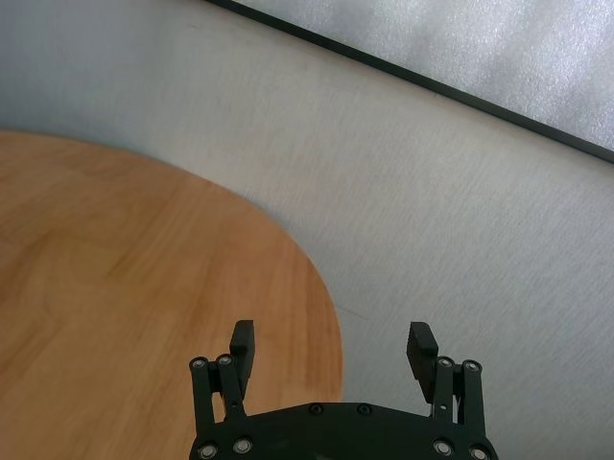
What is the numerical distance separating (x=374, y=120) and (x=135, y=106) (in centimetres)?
36.4

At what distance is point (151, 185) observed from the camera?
20.49 inches

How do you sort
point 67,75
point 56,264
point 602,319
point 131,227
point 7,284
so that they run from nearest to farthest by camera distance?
point 7,284 < point 56,264 < point 131,227 < point 602,319 < point 67,75

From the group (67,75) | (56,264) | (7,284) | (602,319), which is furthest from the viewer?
(67,75)

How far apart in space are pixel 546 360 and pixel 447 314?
16.1cm

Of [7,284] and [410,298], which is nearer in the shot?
[7,284]

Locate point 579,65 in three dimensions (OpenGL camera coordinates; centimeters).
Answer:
(28.9, 17.7, -39.7)

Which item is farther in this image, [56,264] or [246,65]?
[246,65]

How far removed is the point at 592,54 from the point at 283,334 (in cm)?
42.8

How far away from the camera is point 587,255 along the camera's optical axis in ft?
1.609

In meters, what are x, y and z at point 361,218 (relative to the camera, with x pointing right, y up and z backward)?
(0.079, 0.019, -0.555)

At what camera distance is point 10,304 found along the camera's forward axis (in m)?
0.290

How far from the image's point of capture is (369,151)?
51.3 centimetres

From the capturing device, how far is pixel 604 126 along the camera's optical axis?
412mm

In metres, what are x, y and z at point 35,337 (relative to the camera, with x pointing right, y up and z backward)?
(-0.198, -0.077, -0.274)

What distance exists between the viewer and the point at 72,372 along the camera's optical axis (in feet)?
0.855

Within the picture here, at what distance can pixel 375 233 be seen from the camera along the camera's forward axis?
0.557 meters

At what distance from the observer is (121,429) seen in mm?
239

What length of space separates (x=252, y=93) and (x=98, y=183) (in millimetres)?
236

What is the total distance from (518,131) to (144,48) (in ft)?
1.694

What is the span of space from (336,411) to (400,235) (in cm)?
46.0

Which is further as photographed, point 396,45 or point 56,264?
point 396,45

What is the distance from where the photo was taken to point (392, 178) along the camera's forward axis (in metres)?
0.519
